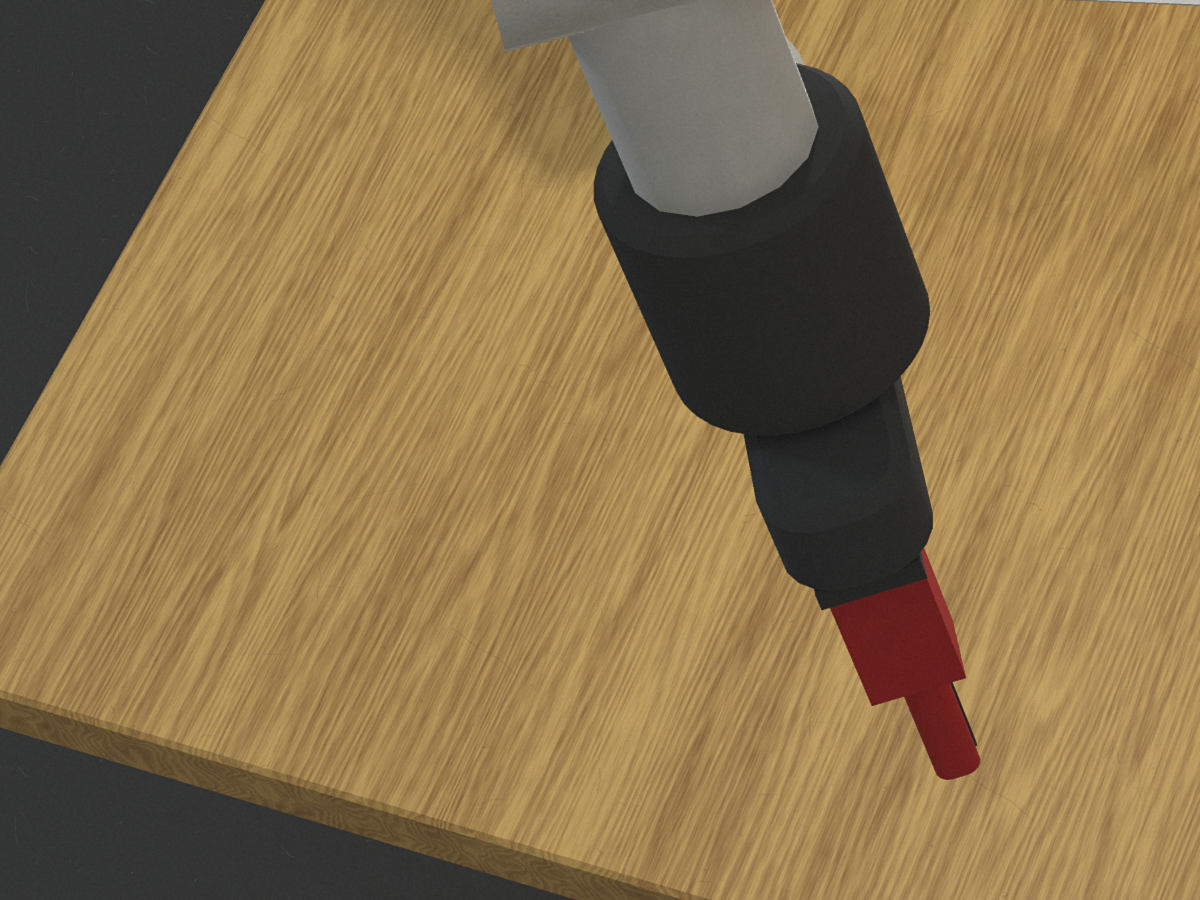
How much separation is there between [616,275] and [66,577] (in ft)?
0.754

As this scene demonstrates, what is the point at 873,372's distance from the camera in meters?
0.783

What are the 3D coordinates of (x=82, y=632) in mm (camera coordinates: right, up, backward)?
(-184, -65, -1332)

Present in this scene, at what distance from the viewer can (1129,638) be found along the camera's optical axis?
1265 mm

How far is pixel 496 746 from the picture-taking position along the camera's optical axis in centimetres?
127.9

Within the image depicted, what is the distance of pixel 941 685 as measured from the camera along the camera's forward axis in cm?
82.7

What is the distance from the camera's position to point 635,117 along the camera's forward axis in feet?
2.436

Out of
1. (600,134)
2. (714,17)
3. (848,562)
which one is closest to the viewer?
(714,17)

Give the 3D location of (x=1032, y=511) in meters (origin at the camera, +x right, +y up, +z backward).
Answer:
(0.150, -0.021, -1.300)

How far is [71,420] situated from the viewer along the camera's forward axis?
54.61 inches

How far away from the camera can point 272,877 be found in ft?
7.000

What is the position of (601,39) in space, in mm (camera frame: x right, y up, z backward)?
(0, 80, -729)

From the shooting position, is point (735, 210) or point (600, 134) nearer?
point (735, 210)

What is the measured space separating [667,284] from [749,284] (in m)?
0.018

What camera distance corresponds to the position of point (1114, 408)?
131.9 centimetres

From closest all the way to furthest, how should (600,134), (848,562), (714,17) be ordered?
(714,17) < (848,562) < (600,134)

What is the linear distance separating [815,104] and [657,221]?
42mm

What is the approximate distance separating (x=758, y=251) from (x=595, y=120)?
68.4cm

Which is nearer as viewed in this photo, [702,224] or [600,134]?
[702,224]

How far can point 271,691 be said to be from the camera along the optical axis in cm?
130.6

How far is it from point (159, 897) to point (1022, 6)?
92.3 centimetres

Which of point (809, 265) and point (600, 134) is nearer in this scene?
point (809, 265)
